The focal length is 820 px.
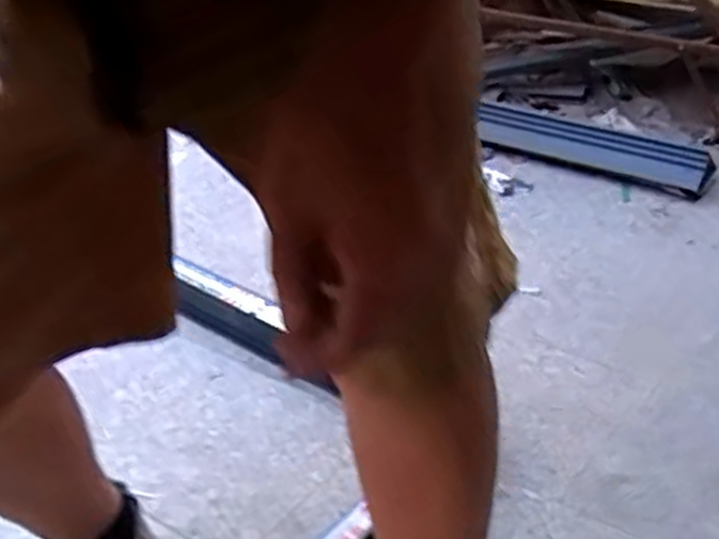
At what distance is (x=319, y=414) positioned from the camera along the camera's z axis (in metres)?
1.244

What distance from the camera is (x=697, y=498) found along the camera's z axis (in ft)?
3.291

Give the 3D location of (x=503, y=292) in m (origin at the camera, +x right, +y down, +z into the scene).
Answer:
(0.118, 0.019, 0.654)

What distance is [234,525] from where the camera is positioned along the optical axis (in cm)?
109.5

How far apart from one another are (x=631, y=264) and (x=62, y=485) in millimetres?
1124

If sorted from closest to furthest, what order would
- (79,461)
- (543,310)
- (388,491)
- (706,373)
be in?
(388,491) < (79,461) < (706,373) < (543,310)

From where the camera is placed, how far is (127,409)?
4.390 ft

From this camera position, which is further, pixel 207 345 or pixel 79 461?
pixel 207 345

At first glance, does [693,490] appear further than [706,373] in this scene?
No

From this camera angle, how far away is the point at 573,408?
1.191 metres

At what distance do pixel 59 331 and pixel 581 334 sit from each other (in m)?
0.915

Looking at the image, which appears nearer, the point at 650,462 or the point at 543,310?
the point at 650,462

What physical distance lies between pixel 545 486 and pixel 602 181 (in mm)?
917

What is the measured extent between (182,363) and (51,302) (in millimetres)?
825

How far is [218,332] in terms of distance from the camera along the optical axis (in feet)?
4.809

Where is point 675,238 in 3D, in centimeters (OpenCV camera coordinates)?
(63.3, -6.5, 156.3)

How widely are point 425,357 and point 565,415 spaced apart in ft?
2.368

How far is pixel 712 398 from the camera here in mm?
1185

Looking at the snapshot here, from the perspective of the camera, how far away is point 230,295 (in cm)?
140.0

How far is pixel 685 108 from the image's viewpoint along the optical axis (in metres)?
2.036

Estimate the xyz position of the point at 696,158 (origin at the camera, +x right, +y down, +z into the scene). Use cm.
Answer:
(76.3, -25.5, 177.5)

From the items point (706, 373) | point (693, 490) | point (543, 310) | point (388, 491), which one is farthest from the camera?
point (543, 310)

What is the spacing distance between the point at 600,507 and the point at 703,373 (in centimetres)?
37.3
